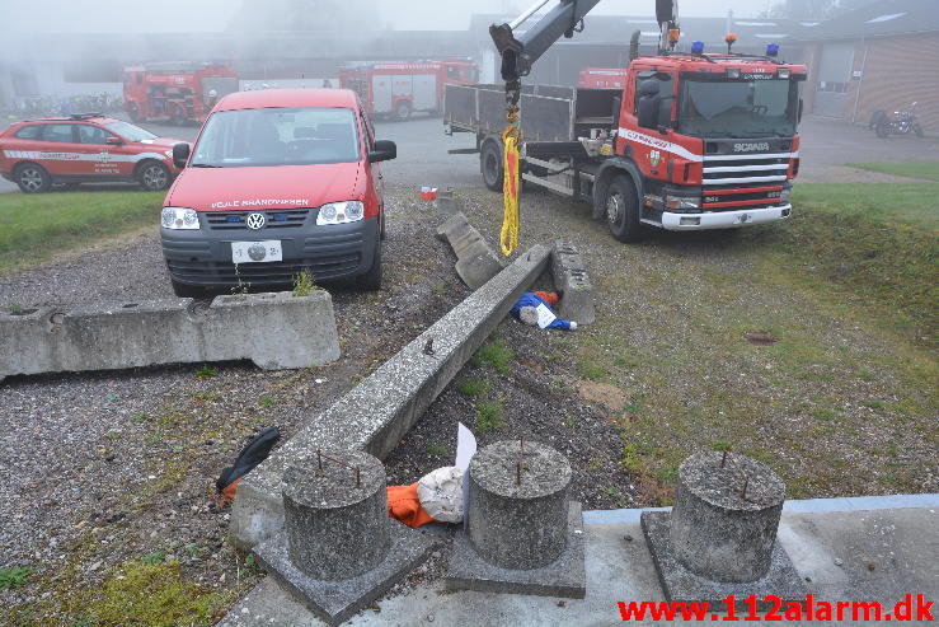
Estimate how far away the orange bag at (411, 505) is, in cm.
377.0
